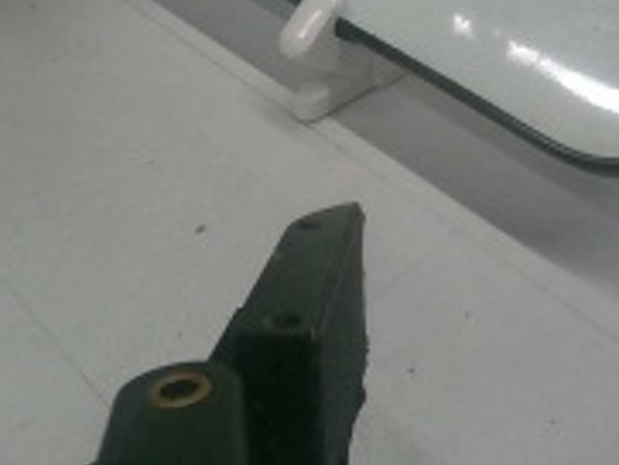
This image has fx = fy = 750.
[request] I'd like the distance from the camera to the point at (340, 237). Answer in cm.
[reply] About 9.4 cm.
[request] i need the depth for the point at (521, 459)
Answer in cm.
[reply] About 15.2 cm.
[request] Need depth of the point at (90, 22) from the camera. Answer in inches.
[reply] About 11.1 in.
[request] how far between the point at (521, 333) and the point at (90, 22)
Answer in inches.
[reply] About 7.7 in.
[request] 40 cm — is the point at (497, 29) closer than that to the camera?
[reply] Yep.
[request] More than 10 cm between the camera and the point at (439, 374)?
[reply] Yep.
